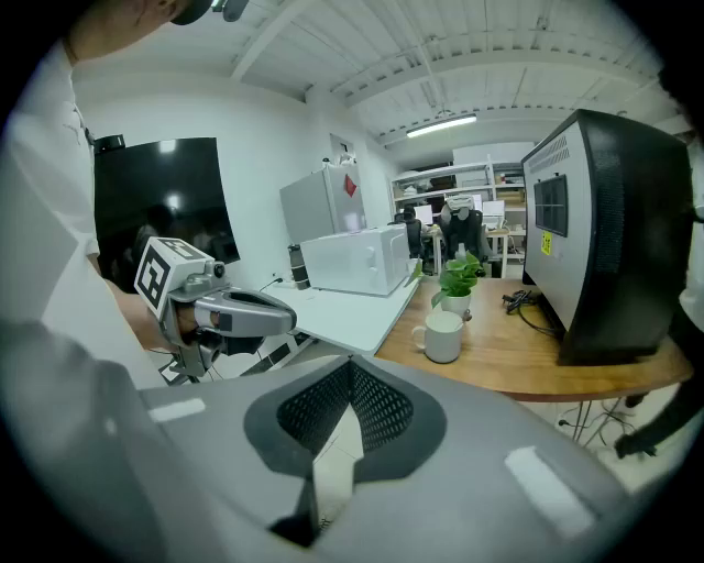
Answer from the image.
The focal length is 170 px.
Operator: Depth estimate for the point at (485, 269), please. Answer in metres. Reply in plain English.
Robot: Approximately 2.1 meters.
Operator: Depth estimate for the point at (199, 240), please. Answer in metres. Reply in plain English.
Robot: Approximately 0.6 meters.
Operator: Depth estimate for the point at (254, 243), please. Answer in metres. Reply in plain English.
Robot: Approximately 1.2 meters.
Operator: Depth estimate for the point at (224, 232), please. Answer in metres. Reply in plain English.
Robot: Approximately 0.7 meters.
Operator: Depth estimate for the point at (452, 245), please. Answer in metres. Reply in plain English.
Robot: Approximately 1.8 meters.
